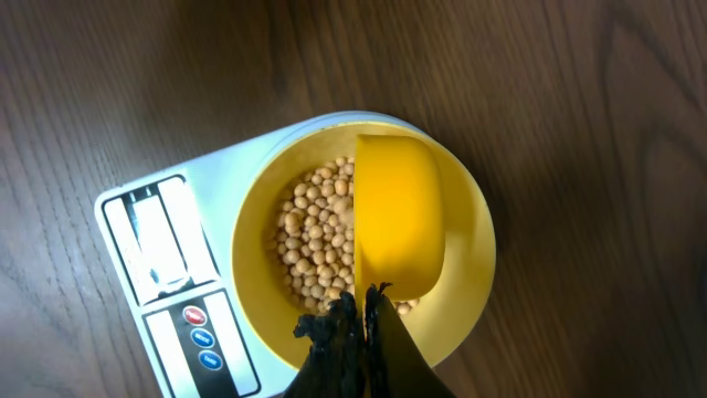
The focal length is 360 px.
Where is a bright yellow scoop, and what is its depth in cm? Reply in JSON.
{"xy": [399, 186], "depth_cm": 11.3}
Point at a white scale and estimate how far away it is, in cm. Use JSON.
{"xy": [168, 215], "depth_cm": 21.3}
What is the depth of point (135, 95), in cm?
22.9
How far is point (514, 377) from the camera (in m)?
0.253
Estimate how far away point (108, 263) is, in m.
0.229
